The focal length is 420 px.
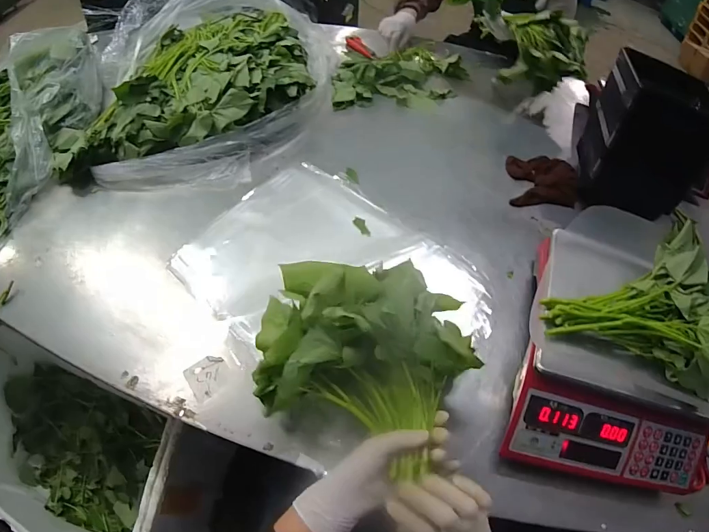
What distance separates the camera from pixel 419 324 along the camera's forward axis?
0.440 metres

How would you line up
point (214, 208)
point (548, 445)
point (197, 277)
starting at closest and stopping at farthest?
point (548, 445) < point (197, 277) < point (214, 208)

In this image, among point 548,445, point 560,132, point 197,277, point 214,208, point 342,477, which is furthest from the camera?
point 560,132

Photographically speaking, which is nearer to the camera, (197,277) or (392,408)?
(392,408)

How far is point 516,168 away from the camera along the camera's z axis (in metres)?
0.748

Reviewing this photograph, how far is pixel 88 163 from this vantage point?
0.737 meters

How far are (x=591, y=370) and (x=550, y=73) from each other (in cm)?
68.1

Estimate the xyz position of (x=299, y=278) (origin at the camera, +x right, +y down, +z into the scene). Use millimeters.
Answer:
(-63, 14, 483)

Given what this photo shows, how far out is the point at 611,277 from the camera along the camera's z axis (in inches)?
20.26

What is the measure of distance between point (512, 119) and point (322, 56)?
0.480 meters

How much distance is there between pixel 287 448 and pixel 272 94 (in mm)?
619

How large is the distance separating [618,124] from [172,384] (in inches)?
30.61

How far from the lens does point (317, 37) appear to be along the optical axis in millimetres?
998

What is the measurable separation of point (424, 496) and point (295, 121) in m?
0.742

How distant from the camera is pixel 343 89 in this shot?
2.892 feet

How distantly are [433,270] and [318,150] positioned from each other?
1.117ft

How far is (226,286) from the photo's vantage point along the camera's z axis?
60.8 cm

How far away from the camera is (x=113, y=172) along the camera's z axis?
0.732m

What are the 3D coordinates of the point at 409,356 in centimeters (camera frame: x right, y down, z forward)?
(5.6, 9.3, 42.4)

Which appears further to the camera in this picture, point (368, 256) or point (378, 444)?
point (368, 256)

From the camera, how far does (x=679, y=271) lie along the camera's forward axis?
420mm

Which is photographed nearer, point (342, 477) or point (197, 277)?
point (342, 477)

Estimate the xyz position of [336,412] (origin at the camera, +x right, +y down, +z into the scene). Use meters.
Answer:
(-0.025, 0.181, 0.501)
